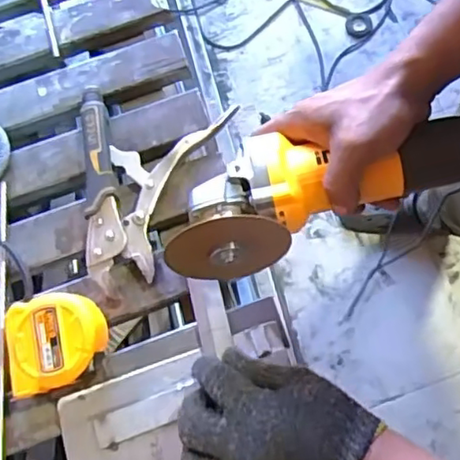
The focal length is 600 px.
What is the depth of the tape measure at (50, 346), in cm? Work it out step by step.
Opposite edges: (53, 292), (53, 393)
Physical span across the view ≈ 8.8 cm
Apparent span = 393 - 292 = 101 px
Depth = focal length * physical span / apparent span = 600 * 8.8 / 101 = 52.3 cm
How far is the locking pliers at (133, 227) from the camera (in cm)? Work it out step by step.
Opposite edges: (102, 98), (102, 292)
Physical span across the view ≈ 18.8 cm
Apparent span = 292 - 98 = 194 px
Depth = focal length * physical span / apparent span = 600 * 18.8 / 194 = 58.1 cm
